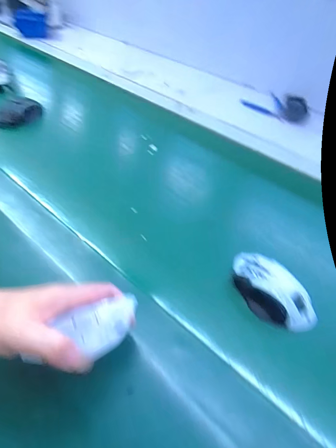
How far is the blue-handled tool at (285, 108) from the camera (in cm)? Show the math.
Edge pixels: (240, 99), (306, 119)
Real size across the line of sight: about 18.3 cm
Size in pixels = sqrt((306 - 240)^2 + (119 - 99)^2) = 69 px
Focal length: about 290 px
Depth = focal length * real size / size in pixels = 290 * 18.3 / 69 = 76.9 cm
